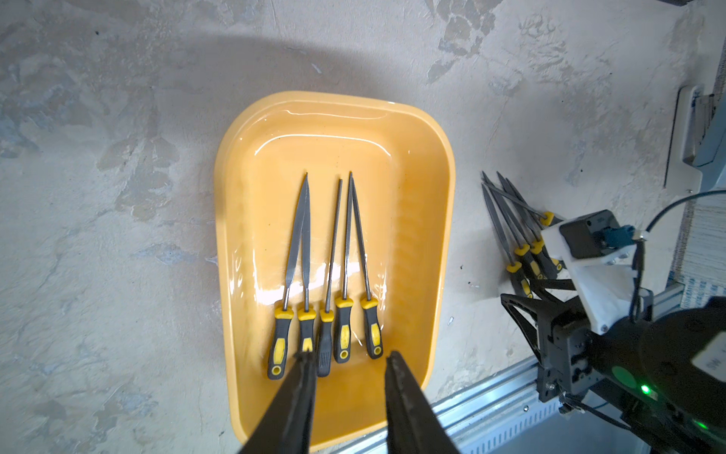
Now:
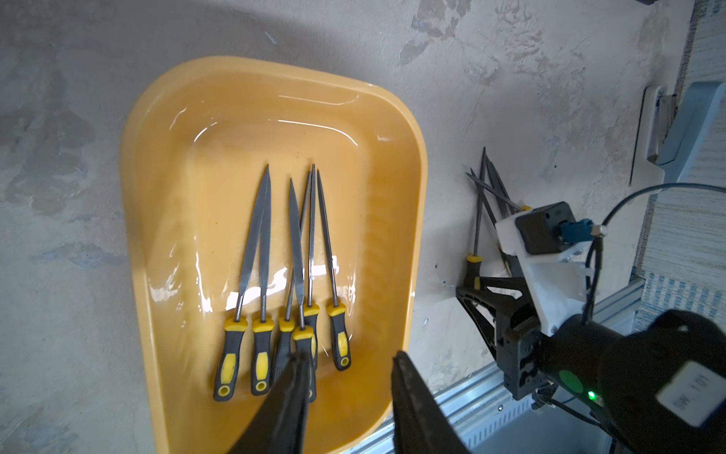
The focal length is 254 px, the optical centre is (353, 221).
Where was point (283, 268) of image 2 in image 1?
[323, 264]
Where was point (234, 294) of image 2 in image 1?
[281, 287]
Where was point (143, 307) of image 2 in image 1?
[225, 295]
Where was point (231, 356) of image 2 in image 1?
[281, 341]
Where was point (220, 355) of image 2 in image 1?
[271, 339]
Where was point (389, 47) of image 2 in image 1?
[418, 68]
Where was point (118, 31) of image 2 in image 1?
[199, 71]
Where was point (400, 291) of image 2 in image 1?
[429, 288]
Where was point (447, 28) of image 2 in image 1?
[472, 47]
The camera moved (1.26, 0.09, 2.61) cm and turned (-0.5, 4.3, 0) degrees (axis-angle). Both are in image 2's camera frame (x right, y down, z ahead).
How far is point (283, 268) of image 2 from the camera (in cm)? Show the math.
In image 1: (323, 264)
Lens distortion: small
Without the rotation = (323, 264) rotated by (0.5, -4.3, 0) degrees = (304, 262)
Shift in x = 304 - 283 = 21 px
Pixels from centre = 304 - 353 = -49 px
Depth = (focal length * move right - pixels from centre * move ahead) / shift = (254 * 1.26 - (-49) * 2.61) / 21 = (320.04 - (-127.89)) / 21 = 447.93 / 21 = 21.3 cm
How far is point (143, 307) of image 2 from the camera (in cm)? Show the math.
In image 1: (225, 295)
Lens distortion: small
Without the rotation = (225, 295) rotated by (0.5, -4.3, 0) degrees = (200, 296)
Shift in x = 200 - 143 = 57 px
Pixels from centre = 200 - 353 = -153 px
Depth = (focal length * move right - pixels from centre * move ahead) / shift = (254 * 1.26 - (-153) * 2.61) / 57 = (320.04 - (-399.33)) / 57 = 719.37 / 57 = 12.6 cm
